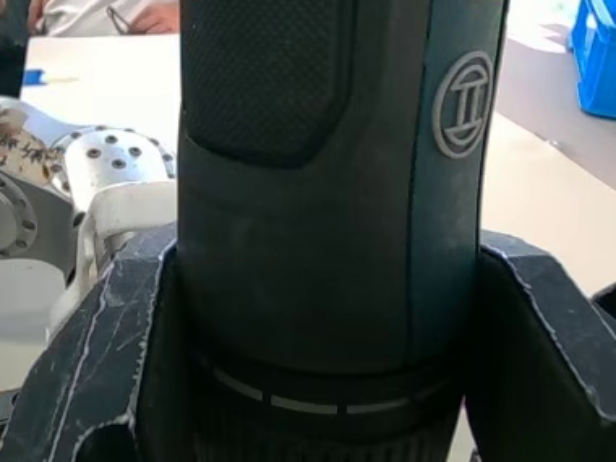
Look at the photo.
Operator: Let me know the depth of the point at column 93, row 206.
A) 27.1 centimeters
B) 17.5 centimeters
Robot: B
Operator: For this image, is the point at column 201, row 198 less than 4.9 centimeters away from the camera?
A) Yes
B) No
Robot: B
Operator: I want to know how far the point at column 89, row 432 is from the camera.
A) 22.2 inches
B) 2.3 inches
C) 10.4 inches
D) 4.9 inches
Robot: B
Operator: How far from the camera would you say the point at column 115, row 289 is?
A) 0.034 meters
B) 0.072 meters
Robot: B
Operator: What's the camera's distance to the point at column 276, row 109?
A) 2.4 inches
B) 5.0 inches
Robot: A
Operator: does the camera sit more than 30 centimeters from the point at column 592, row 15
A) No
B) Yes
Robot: B
